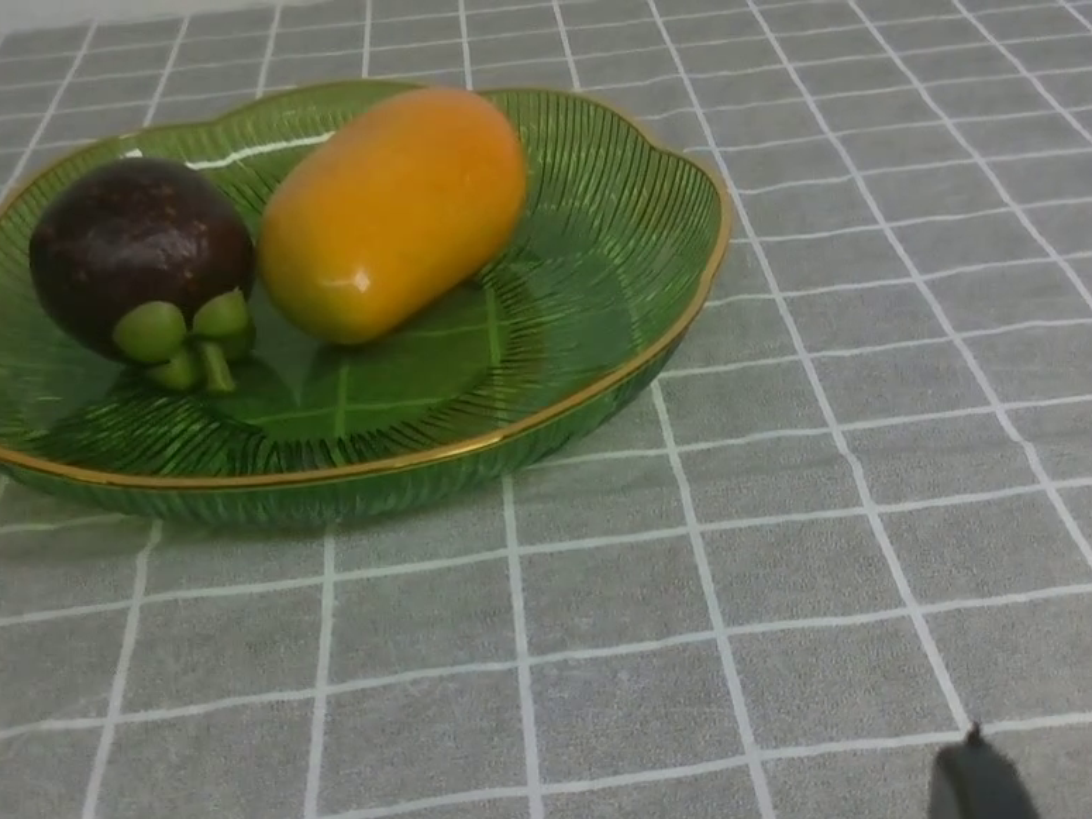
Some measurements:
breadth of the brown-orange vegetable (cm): 6.1
